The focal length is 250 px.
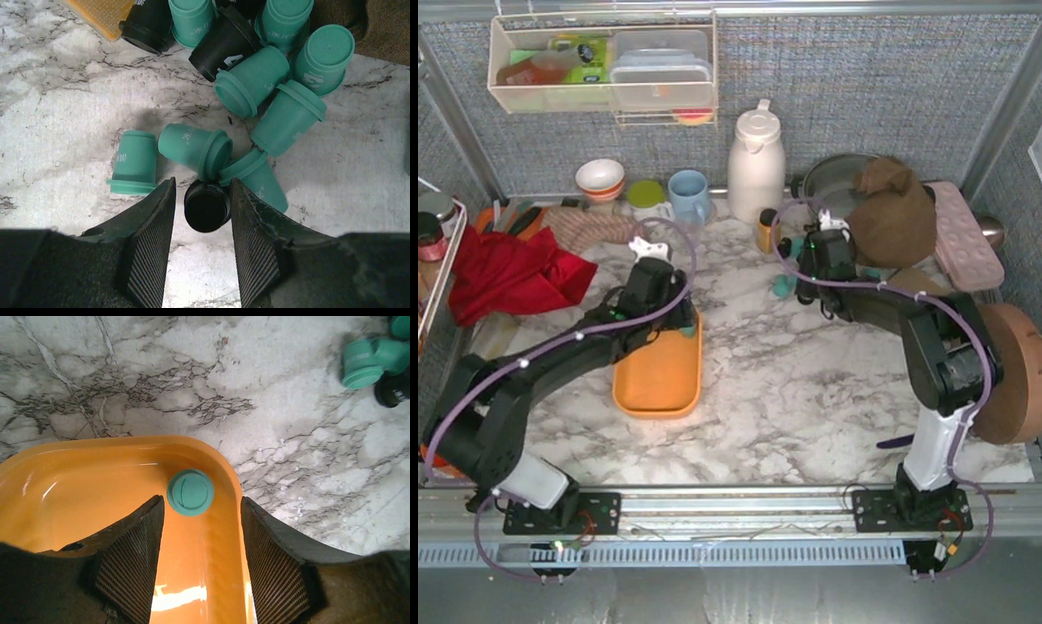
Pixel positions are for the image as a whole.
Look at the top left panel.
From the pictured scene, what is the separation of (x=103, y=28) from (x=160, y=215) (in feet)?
0.498

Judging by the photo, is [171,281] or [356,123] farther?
[171,281]

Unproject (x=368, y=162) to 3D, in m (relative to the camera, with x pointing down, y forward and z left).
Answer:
(0.005, 0.170, -0.111)

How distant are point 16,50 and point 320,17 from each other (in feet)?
0.800

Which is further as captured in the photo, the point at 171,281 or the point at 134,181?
the point at 171,281

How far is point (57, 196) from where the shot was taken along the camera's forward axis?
0.209 meters

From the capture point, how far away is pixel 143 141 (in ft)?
0.565

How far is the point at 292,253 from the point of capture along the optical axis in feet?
0.147

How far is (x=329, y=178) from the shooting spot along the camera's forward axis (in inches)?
6.85

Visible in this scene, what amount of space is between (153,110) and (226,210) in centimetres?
9.8

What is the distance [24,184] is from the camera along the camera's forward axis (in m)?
0.214

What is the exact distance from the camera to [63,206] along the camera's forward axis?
208 millimetres

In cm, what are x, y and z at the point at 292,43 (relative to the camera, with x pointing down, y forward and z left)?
(-7.4, 16.4, -5.7)

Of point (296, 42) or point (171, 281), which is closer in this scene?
point (296, 42)

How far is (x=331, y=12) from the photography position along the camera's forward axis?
157 mm

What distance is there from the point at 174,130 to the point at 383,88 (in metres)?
0.143

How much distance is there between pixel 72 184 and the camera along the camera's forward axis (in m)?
0.206
